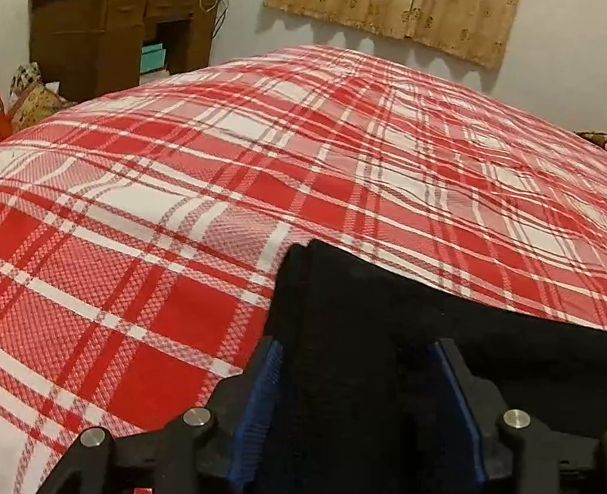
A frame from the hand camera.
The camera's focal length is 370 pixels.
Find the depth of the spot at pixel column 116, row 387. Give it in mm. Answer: Approximately 124 mm
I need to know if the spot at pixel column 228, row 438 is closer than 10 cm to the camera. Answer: Yes
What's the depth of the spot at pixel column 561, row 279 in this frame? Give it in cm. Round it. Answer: Approximately 28 cm
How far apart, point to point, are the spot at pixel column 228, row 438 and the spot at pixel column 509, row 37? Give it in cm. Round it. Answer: Approximately 253 cm
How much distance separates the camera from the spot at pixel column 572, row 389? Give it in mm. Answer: Approximately 157 mm
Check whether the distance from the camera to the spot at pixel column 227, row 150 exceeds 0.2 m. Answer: Yes
